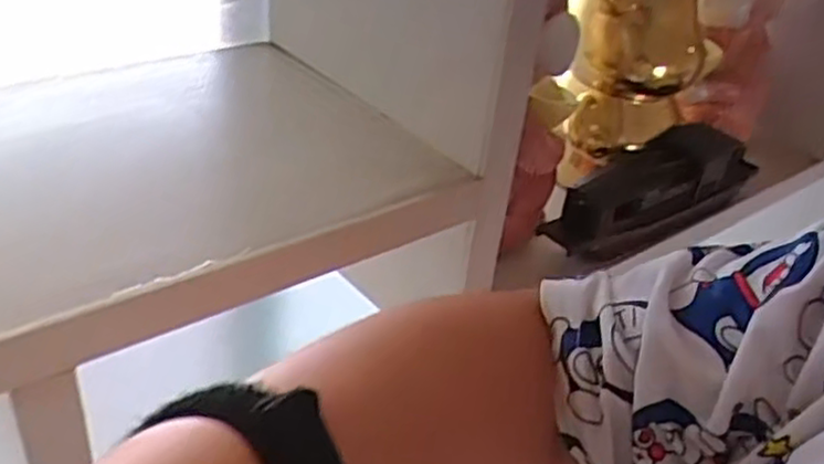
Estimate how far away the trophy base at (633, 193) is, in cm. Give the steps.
Edges: (550, 239), (744, 144)
Physical size: about 14.9 cm
Apparent size = sqrt((744 - 550)^2 + (239 - 144)^2) = 216 px
Focal length: about 790 px
Depth = focal length * physical size / apparent size = 790 * 14.9 / 216 = 54.5 cm
